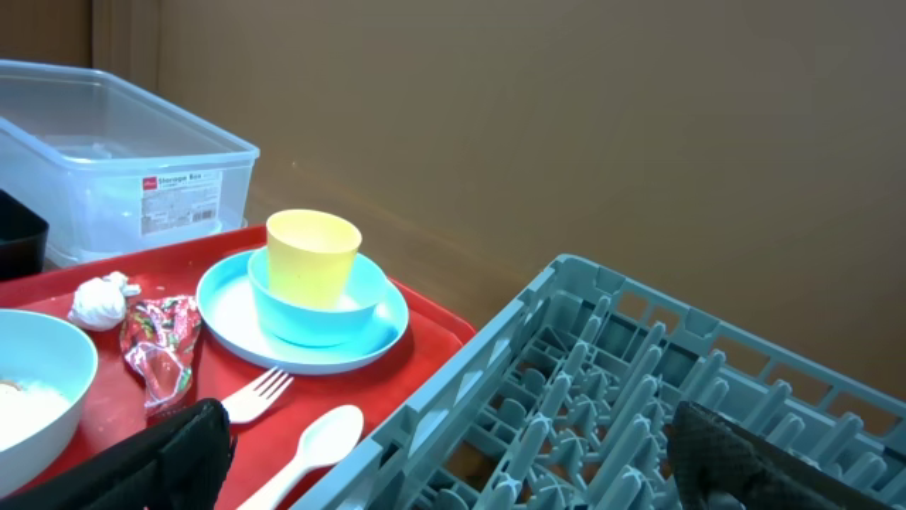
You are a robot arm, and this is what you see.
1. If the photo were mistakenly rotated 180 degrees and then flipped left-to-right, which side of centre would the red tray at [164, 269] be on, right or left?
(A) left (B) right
A
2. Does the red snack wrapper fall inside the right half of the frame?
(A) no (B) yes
A
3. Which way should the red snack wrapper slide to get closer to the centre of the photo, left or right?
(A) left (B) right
B
